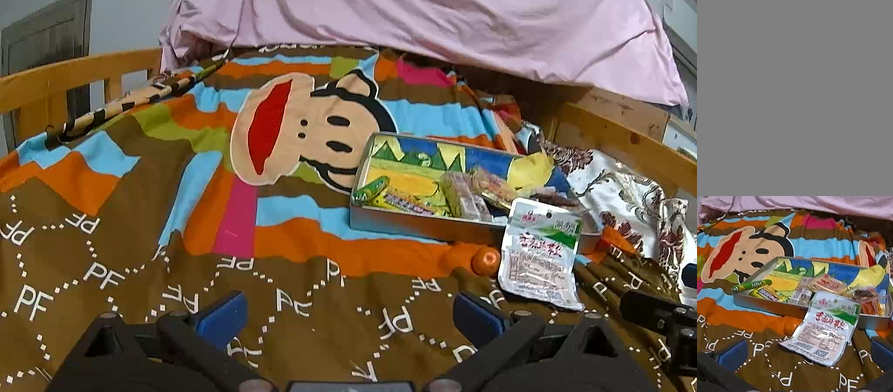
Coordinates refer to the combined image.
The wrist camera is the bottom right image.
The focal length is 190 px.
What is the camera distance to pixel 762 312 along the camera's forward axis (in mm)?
414

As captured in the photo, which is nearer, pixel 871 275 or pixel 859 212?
pixel 871 275

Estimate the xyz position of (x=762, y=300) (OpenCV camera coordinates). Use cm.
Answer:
(-6.8, 1.4, 40.0)

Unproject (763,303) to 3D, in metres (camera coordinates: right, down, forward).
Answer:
(-0.067, 0.020, 0.404)

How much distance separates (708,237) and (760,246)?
0.247 meters

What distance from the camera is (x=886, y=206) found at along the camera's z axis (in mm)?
630

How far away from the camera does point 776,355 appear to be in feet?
0.903

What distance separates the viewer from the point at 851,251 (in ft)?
2.066

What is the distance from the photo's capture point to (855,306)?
12.17 inches

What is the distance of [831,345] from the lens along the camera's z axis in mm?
297

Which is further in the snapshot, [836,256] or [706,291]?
[836,256]

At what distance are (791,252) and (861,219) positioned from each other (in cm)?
42.0

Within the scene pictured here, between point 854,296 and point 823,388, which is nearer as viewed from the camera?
point 823,388

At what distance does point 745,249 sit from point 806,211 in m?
0.312

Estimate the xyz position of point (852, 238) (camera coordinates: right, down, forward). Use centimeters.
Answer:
(21.4, -20.7, 66.3)

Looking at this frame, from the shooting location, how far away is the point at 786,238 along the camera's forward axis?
2.221 ft

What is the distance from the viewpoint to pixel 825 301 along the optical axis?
34.2 centimetres

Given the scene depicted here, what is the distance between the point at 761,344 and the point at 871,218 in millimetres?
816

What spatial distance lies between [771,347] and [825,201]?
658 millimetres

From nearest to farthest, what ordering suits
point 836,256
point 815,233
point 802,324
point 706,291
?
point 802,324
point 706,291
point 836,256
point 815,233

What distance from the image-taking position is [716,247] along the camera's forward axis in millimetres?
650

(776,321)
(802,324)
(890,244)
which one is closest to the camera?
(802,324)

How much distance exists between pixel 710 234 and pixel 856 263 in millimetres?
588
